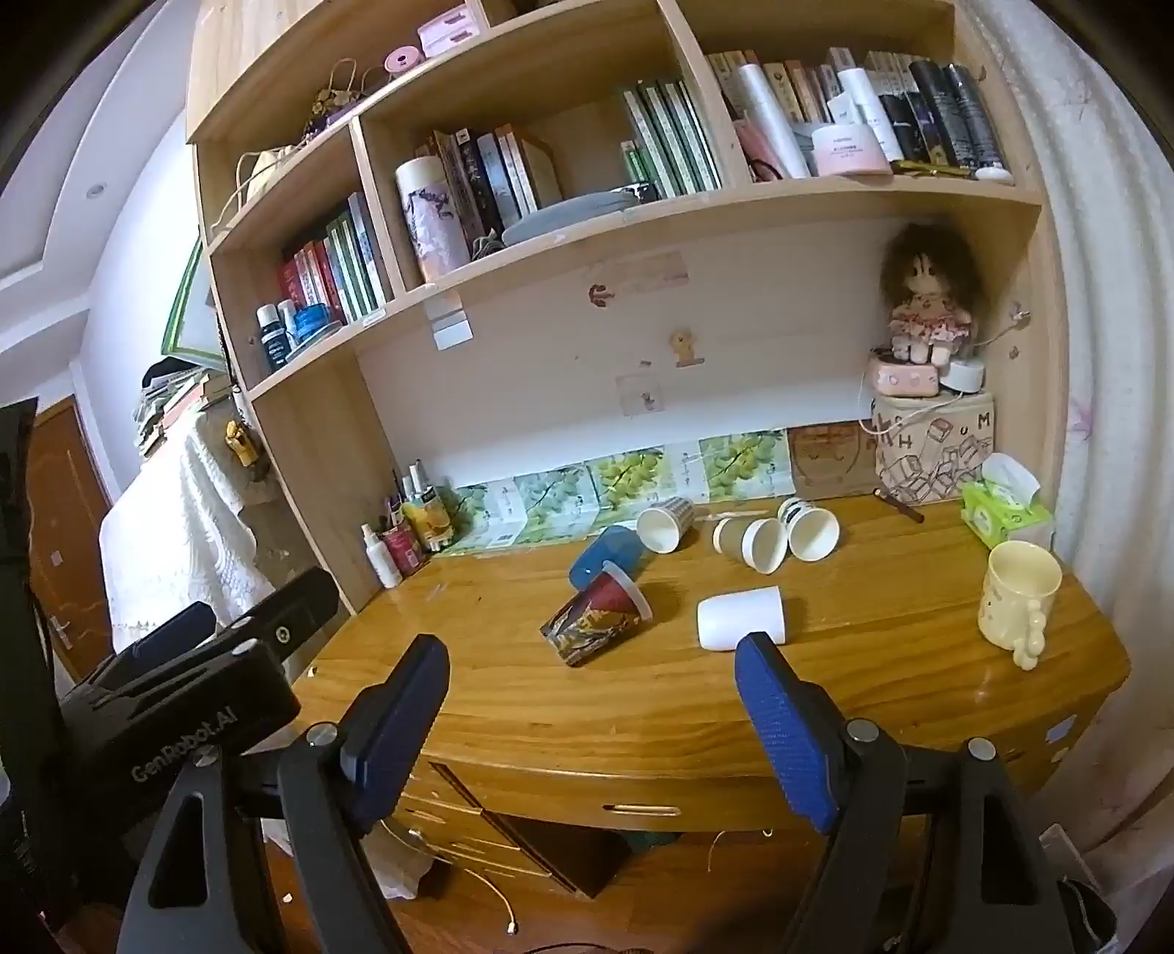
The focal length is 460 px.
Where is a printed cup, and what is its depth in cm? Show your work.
Location: (601, 614)
Edge pixels: (554, 647), (635, 584)
Apparent size = sqrt((635 - 554)^2 + (647 - 584)^2) = 103 px
Real size: about 11.2 cm
Depth = focal length * real size / apparent size = 460 * 11.2 / 103 = 50.0 cm
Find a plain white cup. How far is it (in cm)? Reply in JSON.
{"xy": [727, 617], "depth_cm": 44.2}
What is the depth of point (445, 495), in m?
0.935
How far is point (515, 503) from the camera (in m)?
0.903
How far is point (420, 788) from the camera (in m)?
0.532
